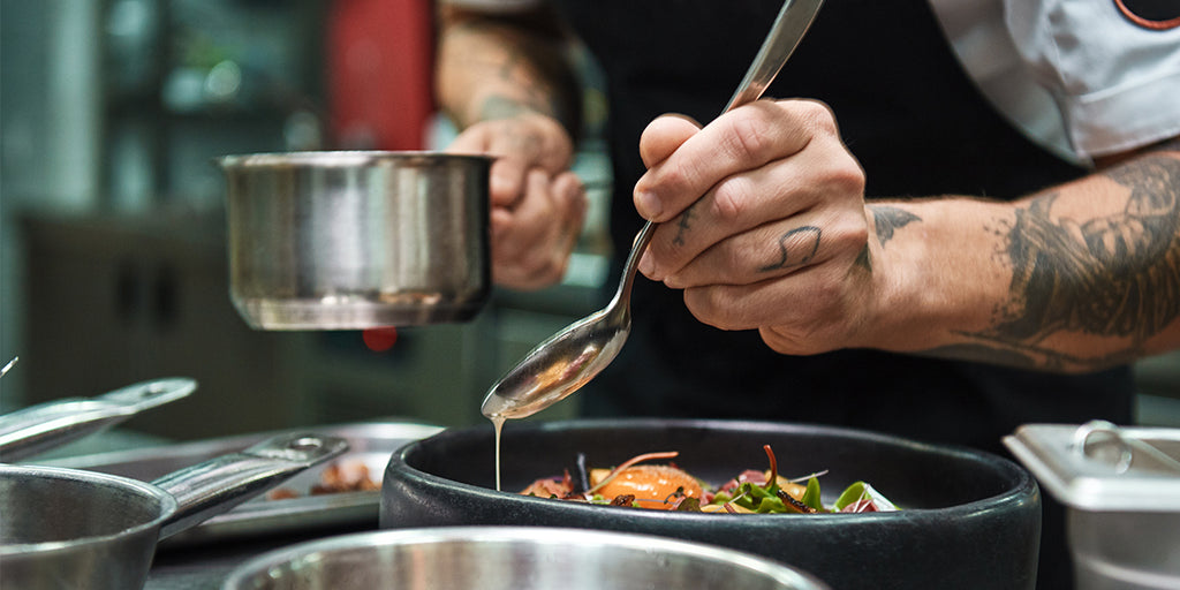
If I drew a straight line from the metal tray located at x=262, y=507 to the spot at pixel x=363, y=281, how long would it be? In mm, please. Number only.
Answer:
128
If I drew a straight line from the stainless steel saucepan located at x=356, y=239 to the roasted tomato located at x=649, y=485, how long would it be? In mm, please. Number only.
Answer:
222
If I drew a straight line from the spot at pixel x=776, y=172 to the spot at pixel x=361, y=212, how long would it be? In mm, please. Number only.
Answer:
244
Depth reading at the metal tray located at x=262, y=507? In mm, please. Number only.
Answer:
825
How far back from the lens is the roasted tomato? In mm, please. Number only.
Answer:
754
how much behind the spot at pixel x=776, y=172 is the spot at pixel x=1089, y=246
In mm, please. Number only.
Answer:
123
Where along the depth axis is the stainless steel saucepan located at x=356, y=239, counting from the camera? In mm, please. Number only.
Answer:
876
